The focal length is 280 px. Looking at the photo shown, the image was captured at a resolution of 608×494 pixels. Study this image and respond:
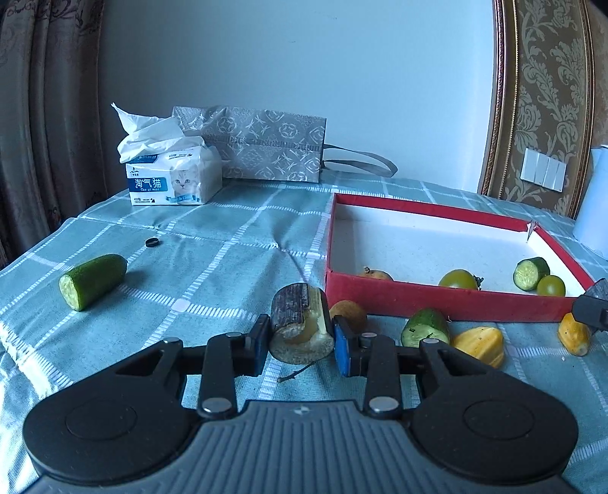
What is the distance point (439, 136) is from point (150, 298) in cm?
74.4

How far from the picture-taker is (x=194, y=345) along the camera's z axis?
17.0cm

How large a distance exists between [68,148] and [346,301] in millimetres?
899

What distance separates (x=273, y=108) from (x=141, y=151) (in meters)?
0.455

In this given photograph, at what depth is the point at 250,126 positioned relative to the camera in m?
0.448

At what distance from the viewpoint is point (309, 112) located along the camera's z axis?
0.688 metres

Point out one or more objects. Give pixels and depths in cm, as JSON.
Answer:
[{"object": "sugarcane chunk", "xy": [300, 327], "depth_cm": 12.9}]

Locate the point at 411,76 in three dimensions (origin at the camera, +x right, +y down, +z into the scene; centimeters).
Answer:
(28.5, -45.3, 58.9)

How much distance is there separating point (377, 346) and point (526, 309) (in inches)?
7.36

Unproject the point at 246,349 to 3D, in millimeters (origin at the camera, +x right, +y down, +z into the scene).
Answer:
(-20, 36, 100)

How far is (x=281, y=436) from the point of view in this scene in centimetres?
5.0

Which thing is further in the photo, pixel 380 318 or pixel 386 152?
pixel 386 152

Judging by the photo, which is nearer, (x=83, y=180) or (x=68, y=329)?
(x=68, y=329)

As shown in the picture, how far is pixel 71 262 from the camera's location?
0.238 metres

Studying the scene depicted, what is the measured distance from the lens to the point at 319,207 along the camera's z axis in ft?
1.283

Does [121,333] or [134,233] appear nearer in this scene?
[121,333]

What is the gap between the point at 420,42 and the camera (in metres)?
0.534

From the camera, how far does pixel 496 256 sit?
0.290 m
